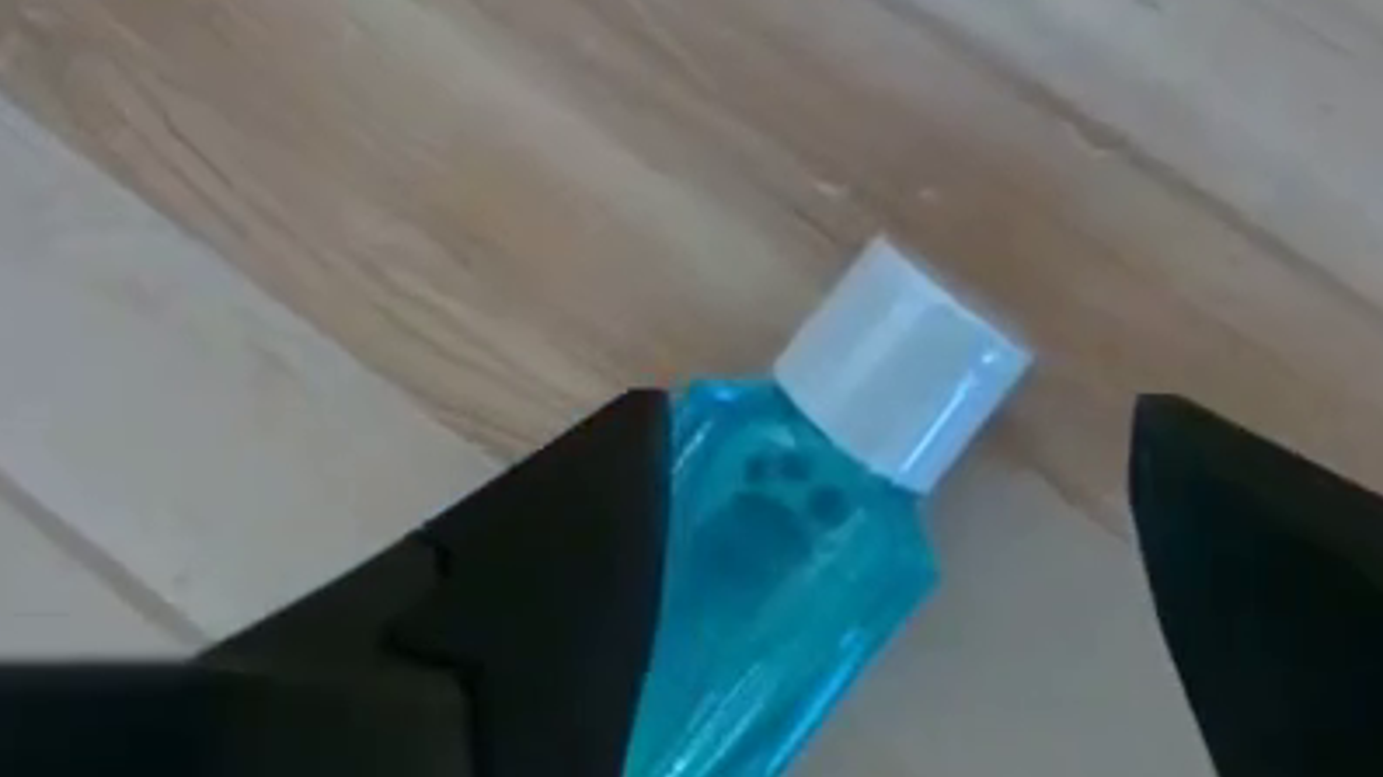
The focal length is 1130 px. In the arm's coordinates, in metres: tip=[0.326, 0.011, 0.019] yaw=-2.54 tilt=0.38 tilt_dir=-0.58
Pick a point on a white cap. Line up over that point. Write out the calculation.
White cap: at (900, 367)
Spot straight below the gripper: (904, 418)
Offset right in the picture ≈ 0.000 m
Offset up in the picture ≈ 0.005 m
Picture right, in the arm's axes = (cos(yaw), sin(yaw)) = (cos(-2.54), sin(-2.54)) = (-0.824, -0.566)
Picture up, in the arm's axes = (-sin(yaw), cos(yaw)) = (0.566, -0.824)
Move = offset right × picture right + offset up × picture up = 0.000 × (-0.824, -0.566) + 0.005 × (0.566, -0.824) = (0.003, -0.004) m
Target = tip + move = (0.326, 0.011) + (0.003, -0.004) = (0.329, 0.007) m
Length of the move = √(0.003² + (-0.004)²) = 0.005 m
Already lined up (within 0.02 m)? 0.005 < 0.02, so yes
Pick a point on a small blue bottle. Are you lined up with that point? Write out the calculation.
Small blue bottle: at (813, 451)
Spot straight below the gripper: (904, 418)
Offset right in the picture ≈ -0.010 m
Offset up in the picture ≈ -0.004 m
Picture right, in the arm's axes = (cos(yaw), sin(yaw)) = (cos(-2.54), sin(-2.54)) = (-0.824, -0.566)
Picture up, in the arm's axes = (-sin(yaw), cos(yaw)) = (0.566, -0.824)
Move = offset right × picture right + offset up × picture up = -0.010 × (-0.824, -0.566) + (-0.004) × (0.566, -0.824) = (0.006, 0.009) m
Target = tip + move = (0.326, 0.011) + (0.006, 0.009) = (0.332, 0.020) m
Length of the move = √(0.006² + 0.009²) = 0.011 m
Lined up (within 0.02 m)? 0.011 < 0.02, so yes
